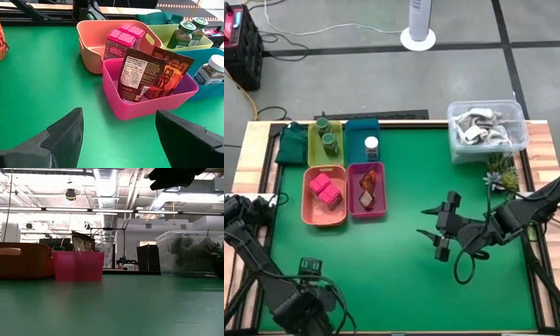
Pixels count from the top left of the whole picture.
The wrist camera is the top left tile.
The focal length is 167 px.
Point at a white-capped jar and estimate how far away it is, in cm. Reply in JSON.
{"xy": [212, 70], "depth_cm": 36.1}
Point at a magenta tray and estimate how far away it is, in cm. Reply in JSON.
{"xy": [165, 103], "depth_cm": 33.8}
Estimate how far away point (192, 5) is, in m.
3.622
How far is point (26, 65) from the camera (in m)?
0.410
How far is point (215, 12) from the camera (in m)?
3.535
